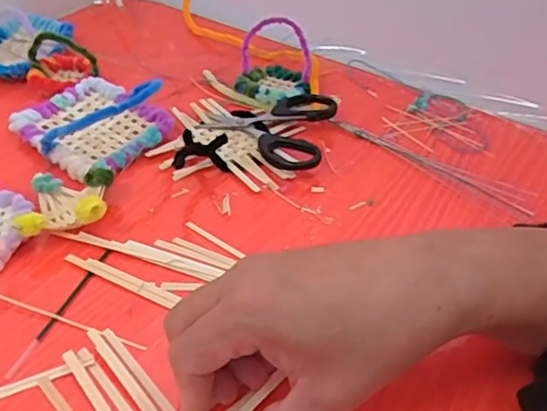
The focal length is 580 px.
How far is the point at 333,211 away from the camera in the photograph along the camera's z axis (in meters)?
0.398

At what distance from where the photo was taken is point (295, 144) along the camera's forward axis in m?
0.429

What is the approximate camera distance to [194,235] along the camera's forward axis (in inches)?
14.78

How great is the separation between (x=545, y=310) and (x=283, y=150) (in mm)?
232

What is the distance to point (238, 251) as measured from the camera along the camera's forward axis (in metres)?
0.366

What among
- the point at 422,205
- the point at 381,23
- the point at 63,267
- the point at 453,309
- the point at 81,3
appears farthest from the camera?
the point at 81,3

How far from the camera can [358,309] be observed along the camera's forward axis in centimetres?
23.2

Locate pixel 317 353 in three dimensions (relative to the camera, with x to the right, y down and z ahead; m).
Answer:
(0.018, 0.060, 0.233)

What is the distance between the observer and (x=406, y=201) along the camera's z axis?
1.352ft

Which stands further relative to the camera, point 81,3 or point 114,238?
point 81,3

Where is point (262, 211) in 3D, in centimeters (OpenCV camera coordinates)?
(-0.8, 0.4, 39.7)

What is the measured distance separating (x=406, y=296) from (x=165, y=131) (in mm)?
268

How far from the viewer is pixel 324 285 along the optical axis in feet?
0.781

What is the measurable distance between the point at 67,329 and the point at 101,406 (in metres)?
0.056

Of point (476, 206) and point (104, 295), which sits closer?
point (104, 295)

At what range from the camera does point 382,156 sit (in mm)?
452

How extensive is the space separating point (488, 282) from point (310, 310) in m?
0.076

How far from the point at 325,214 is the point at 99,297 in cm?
15.6

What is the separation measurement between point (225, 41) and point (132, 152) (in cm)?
19.5

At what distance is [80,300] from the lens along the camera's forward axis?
1.092ft

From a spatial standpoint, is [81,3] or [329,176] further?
[81,3]

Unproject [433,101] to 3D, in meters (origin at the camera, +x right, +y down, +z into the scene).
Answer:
(0.140, -0.091, 0.506)

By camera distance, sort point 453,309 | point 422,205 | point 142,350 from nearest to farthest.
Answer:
point 453,309 → point 142,350 → point 422,205
